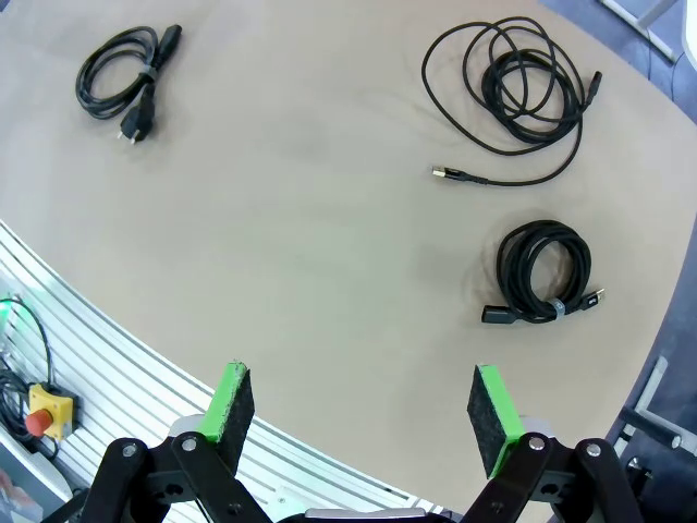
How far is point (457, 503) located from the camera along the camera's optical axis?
37.8 centimetres

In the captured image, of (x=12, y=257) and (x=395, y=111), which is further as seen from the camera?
(x=12, y=257)

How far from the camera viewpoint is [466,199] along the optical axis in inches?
15.02

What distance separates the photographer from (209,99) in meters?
0.39

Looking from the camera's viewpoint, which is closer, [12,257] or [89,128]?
[89,128]

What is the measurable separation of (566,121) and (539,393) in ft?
0.97

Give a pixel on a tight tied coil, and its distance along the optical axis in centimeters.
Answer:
(542,271), 37.9 centimeters

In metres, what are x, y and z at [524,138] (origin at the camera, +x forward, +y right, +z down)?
(0.375, 0.185, -0.140)

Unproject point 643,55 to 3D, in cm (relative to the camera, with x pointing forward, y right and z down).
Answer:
(125.7, 136.7, -100.4)

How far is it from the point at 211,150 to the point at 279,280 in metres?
0.16

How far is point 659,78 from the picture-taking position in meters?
1.24

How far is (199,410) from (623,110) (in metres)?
0.71

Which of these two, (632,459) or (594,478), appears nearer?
(594,478)

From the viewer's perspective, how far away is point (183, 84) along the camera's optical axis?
392 millimetres

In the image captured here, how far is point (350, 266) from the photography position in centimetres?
38.4

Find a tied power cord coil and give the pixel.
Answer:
(120,77)

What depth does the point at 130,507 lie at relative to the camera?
0.227ft

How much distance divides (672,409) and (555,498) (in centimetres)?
186.5

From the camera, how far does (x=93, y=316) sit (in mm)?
535
